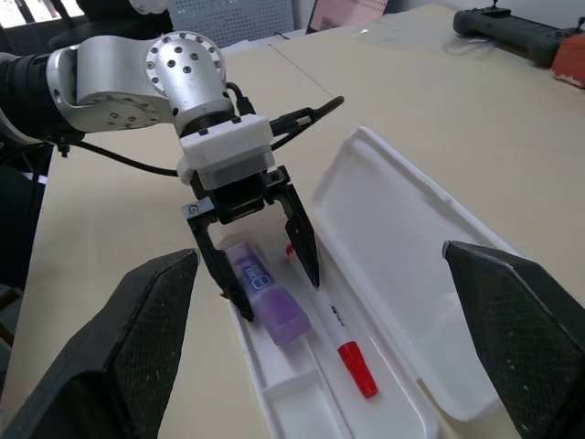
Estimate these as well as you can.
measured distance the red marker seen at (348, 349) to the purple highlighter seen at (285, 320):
4.6 cm
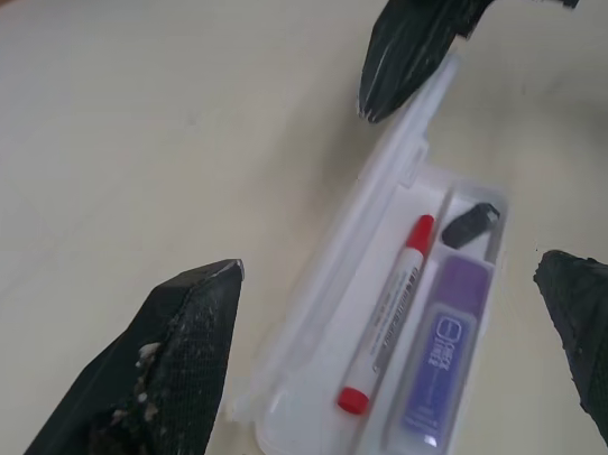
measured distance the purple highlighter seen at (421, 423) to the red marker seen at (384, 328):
5.4 cm
